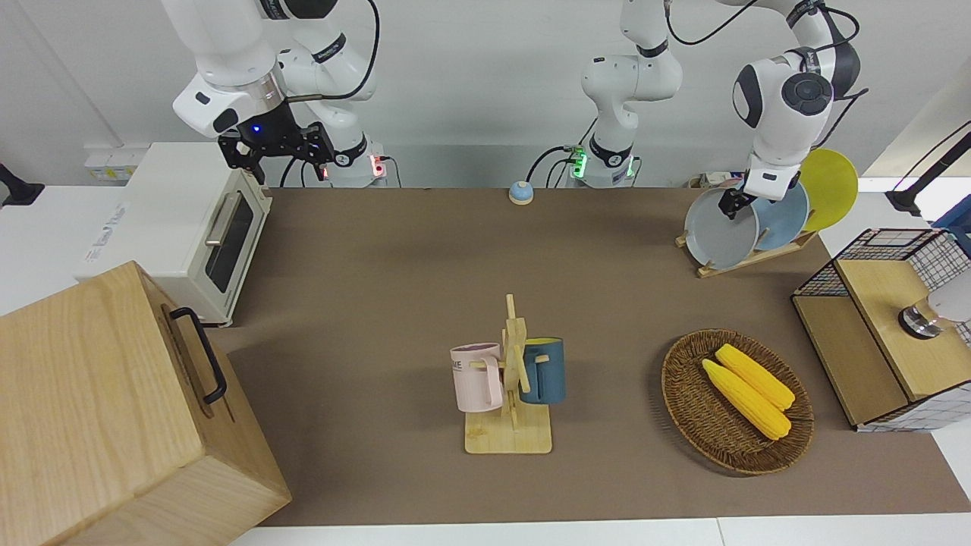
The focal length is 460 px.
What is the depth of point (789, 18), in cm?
82.3
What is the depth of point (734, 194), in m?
0.92
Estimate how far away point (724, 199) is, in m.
0.95
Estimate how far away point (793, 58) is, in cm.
76.6
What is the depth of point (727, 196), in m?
0.94
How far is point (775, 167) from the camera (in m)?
0.81
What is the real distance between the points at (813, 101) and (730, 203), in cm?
26.7
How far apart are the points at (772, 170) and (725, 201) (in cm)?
13.9
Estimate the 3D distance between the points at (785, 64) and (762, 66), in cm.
3.2
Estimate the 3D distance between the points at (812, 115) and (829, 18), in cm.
21.2
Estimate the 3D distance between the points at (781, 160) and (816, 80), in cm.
13.5
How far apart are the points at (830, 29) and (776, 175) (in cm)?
24.5
